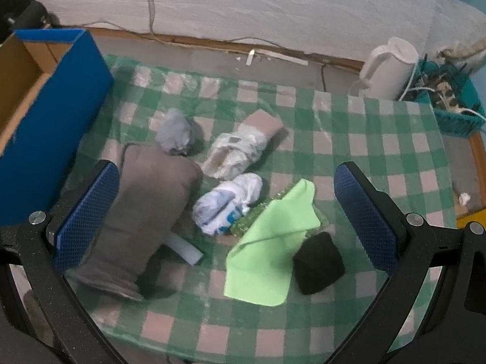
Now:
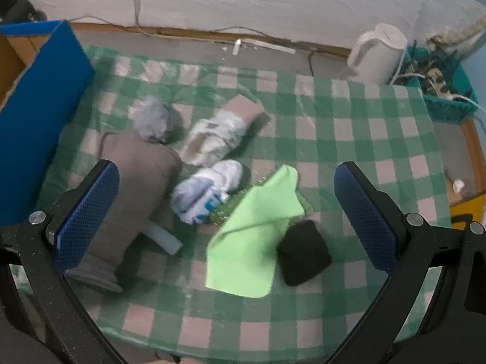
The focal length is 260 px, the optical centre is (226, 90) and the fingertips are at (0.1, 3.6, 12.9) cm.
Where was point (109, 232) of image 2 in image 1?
[131, 242]
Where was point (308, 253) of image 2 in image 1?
[322, 263]
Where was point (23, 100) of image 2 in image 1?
[43, 109]
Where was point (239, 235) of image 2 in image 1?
[258, 246]
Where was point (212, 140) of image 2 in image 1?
[235, 154]
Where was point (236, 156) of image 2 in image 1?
[256, 170]
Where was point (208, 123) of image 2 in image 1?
[230, 137]
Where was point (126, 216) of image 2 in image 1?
[148, 227]
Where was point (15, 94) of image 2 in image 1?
[36, 103]
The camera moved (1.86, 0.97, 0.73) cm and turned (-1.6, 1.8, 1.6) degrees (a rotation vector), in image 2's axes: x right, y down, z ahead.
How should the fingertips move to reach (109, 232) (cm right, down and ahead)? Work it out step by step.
Match in image 1: (131, 242)
Lens distortion: too large to triangulate
Depth by eye ≈ 20.3 cm
Right of the camera ≈ -11.2 cm
Down from the camera ≈ 13.6 cm
From the fingertips = (right, down, depth) - fingertips = (-11.2, 13.6, 20.3) - (0.1, 3.6, 12.9) = (-11.3, 10.0, 7.4) cm
Would closing now pinch that exact spot? no
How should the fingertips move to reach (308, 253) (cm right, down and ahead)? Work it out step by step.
Match in image 1: (322, 263)
Lens distortion: too large to triangulate
Depth by eye ≈ 21.6 cm
Right of the camera ≈ 8.3 cm
Down from the camera ≈ 16.5 cm
From the fingertips = (right, down, depth) - fingertips = (8.3, 16.5, 21.6) - (0.1, 3.6, 12.9) = (8.2, 12.9, 8.7) cm
Would closing now pinch that exact spot? no
